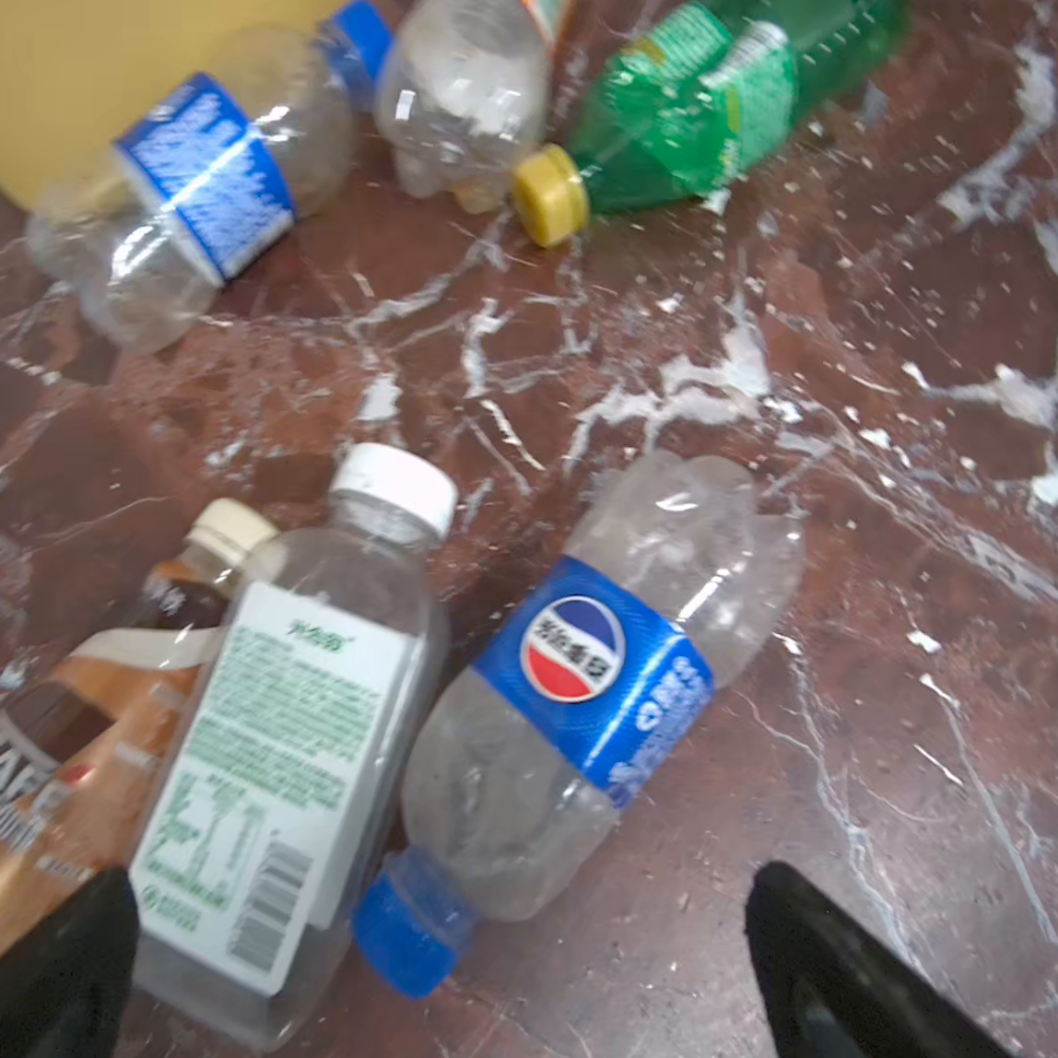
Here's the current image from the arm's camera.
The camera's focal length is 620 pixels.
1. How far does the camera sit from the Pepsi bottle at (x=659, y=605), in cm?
I'd estimate 15.7 cm.
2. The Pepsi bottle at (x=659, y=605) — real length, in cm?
Around 15.4 cm, longest side.
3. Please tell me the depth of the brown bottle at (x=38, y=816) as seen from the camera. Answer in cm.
Estimated at 16.6 cm.
